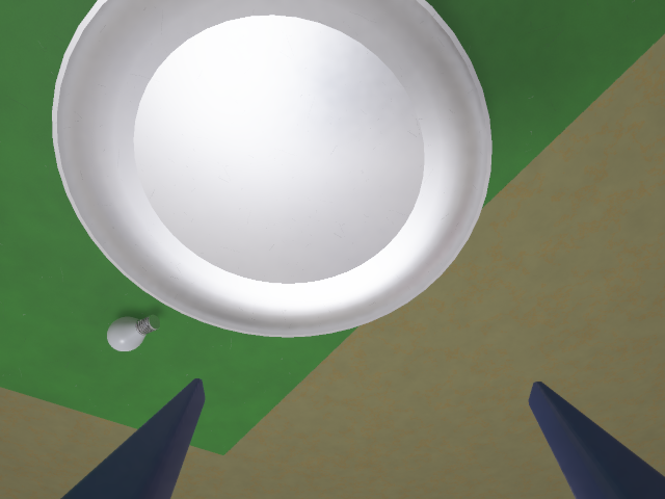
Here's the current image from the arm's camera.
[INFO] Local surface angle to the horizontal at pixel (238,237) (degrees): 0 degrees
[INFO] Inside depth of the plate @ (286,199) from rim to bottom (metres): 0.026 meters
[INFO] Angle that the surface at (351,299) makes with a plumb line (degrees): 59 degrees
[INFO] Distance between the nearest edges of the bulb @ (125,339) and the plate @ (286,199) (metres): 0.041 meters
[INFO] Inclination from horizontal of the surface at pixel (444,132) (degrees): 23 degrees
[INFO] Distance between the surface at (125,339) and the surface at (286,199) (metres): 0.188 meters
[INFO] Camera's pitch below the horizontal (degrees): 54 degrees
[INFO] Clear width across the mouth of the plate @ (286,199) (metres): 0.264 meters
